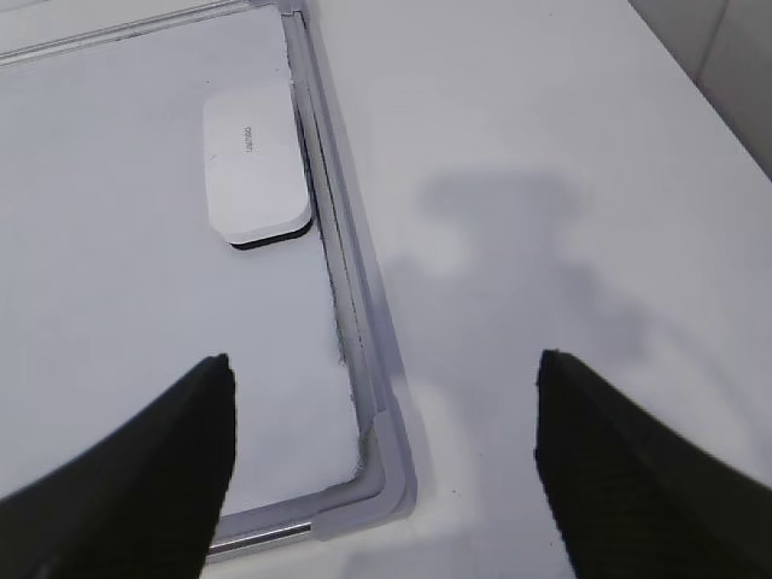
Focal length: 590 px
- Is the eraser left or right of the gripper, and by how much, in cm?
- 8.0 cm to the left or so.
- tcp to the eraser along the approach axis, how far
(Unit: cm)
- The eraser is 27.5 cm ahead.
